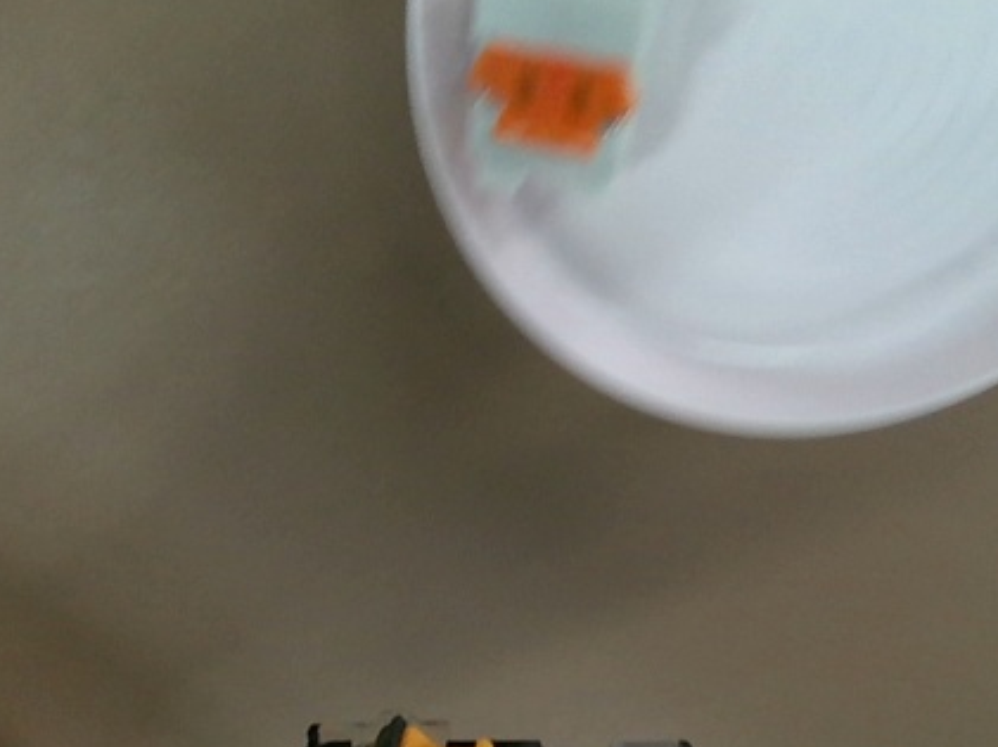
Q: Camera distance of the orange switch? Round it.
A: roughly 20 centimeters
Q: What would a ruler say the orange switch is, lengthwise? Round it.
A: roughly 3 centimeters
